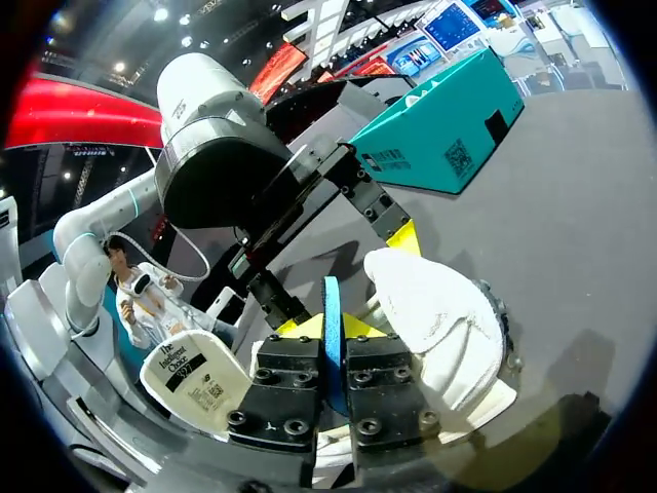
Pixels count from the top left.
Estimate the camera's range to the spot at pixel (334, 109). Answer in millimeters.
approx. 2250 mm
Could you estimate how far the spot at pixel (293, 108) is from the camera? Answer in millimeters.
approx. 2219 mm
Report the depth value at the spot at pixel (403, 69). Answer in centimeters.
approx. 485.6 cm
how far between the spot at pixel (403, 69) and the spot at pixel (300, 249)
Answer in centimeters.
approx. 690.5 cm
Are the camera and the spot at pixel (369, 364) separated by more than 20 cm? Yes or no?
no
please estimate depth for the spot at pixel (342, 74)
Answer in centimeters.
approx. 491.5 cm
